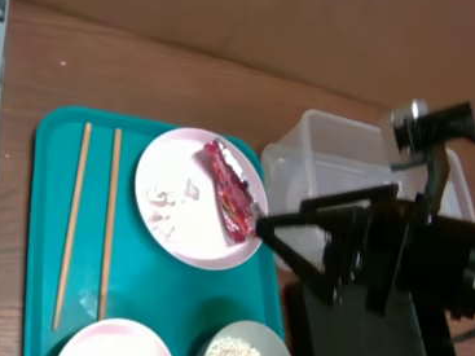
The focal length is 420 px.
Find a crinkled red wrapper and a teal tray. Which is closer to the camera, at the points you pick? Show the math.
Crinkled red wrapper: at (234, 196), depth ≈ 54.4 cm
Teal tray: at (183, 299), depth ≈ 48.8 cm
Depths: 48.8 < 54.4
Closer: teal tray
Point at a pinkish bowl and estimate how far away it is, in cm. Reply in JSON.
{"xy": [117, 339], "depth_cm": 40.6}
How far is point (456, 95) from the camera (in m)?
0.773
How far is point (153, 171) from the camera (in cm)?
50.8
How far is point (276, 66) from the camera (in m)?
0.674
